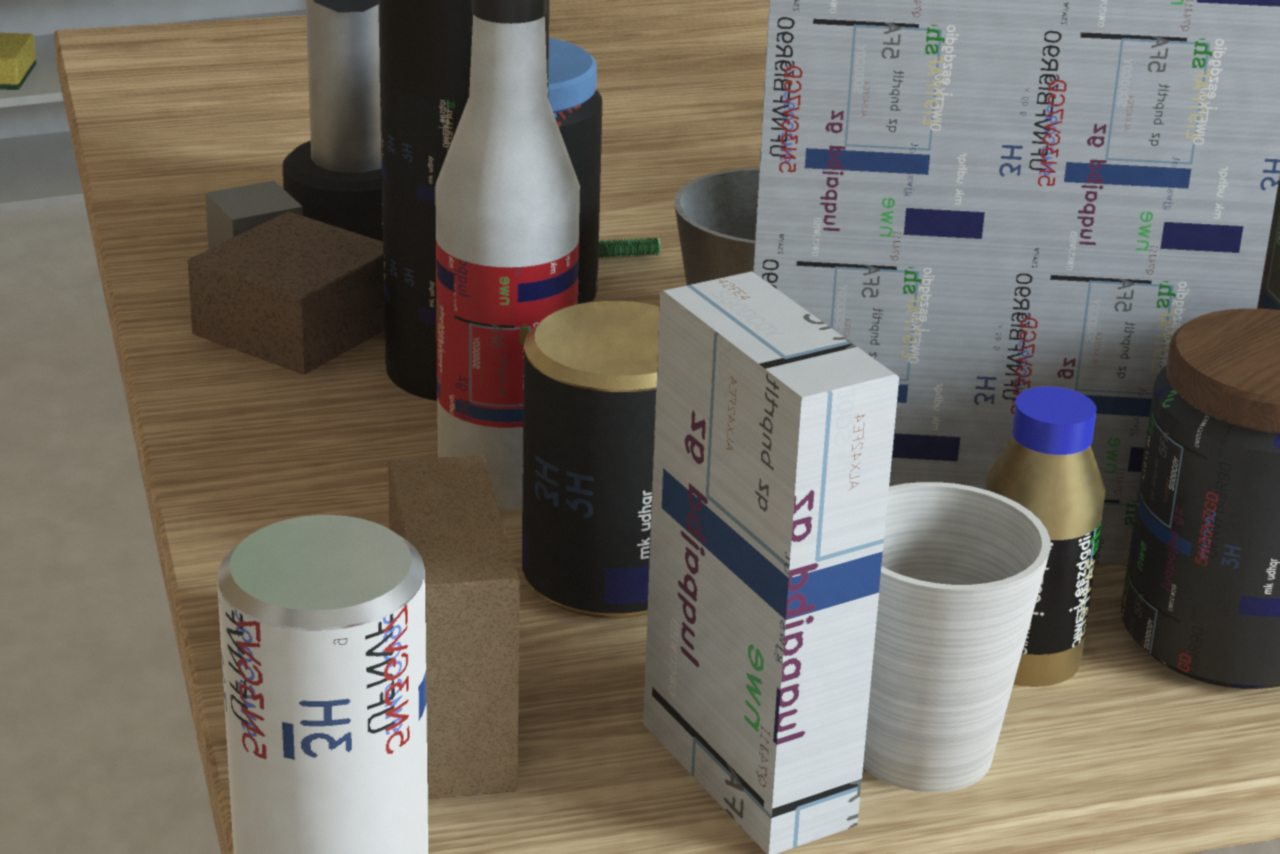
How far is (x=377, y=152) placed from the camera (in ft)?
4.213

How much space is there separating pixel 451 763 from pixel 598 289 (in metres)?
0.432

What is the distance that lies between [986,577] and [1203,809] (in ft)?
0.382

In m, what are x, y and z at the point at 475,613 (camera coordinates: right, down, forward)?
(-0.057, 0.064, 0.836)

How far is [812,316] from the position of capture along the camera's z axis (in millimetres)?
813

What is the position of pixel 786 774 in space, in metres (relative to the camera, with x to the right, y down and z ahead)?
(0.050, 0.119, 0.833)

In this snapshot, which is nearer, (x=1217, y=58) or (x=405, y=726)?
(x=405, y=726)

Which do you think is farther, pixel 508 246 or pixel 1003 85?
pixel 508 246

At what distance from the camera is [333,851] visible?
0.794m

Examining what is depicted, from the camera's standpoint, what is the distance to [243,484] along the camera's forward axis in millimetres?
1063

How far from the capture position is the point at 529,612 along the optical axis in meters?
0.980

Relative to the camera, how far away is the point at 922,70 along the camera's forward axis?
927 millimetres

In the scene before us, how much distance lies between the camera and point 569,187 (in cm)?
100.0

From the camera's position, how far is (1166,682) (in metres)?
0.951

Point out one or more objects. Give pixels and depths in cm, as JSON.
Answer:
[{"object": "bottle", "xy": [1070, 514], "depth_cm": 90.9}, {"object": "box", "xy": [289, 292], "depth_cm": 113.9}]

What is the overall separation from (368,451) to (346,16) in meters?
0.269

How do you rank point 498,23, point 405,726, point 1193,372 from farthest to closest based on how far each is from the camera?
point 498,23 > point 1193,372 > point 405,726

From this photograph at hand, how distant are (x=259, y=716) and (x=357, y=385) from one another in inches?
15.35
